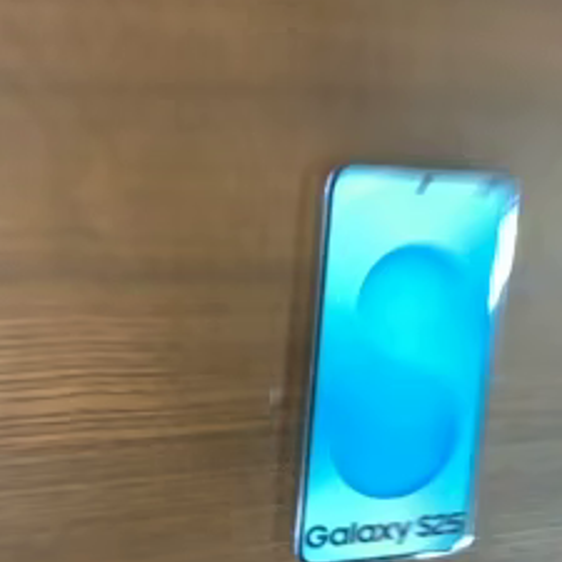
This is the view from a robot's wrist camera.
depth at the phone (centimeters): 28.2
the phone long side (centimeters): 14.4
